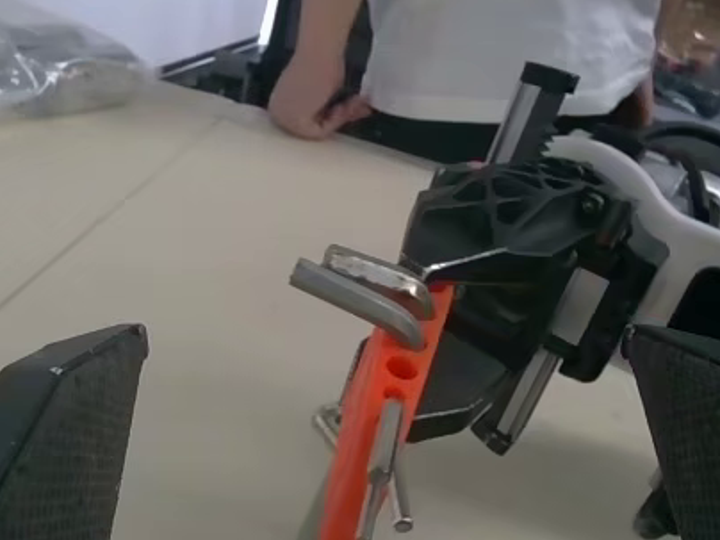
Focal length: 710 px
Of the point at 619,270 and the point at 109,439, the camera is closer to the point at 109,439.
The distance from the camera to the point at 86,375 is 79 mm.
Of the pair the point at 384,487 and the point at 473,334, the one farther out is the point at 473,334.
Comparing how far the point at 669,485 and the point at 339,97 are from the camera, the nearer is the point at 669,485.
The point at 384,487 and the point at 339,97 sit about 690 mm from each other.
